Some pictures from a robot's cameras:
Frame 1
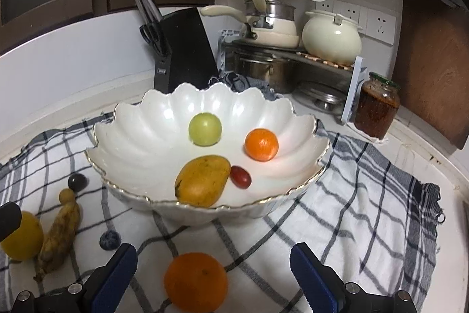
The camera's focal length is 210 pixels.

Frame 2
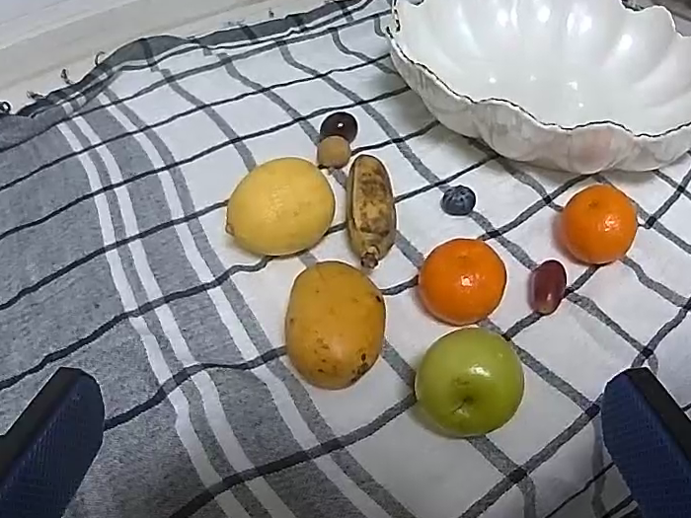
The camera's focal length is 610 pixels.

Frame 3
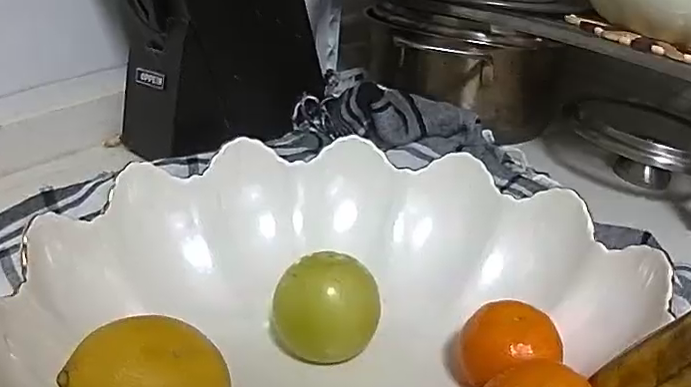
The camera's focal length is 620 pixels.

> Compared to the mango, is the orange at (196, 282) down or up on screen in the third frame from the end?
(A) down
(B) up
(A)
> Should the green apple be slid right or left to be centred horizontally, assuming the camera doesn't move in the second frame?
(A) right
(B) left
(B)
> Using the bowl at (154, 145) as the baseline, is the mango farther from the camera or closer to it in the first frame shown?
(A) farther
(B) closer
(B)
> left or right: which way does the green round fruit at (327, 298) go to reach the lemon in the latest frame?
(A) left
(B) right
(A)
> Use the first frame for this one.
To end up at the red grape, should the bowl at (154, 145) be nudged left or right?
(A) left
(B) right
(B)
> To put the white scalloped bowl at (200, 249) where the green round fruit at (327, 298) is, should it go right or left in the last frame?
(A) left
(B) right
(B)
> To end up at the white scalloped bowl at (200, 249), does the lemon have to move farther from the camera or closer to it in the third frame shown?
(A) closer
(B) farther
(B)
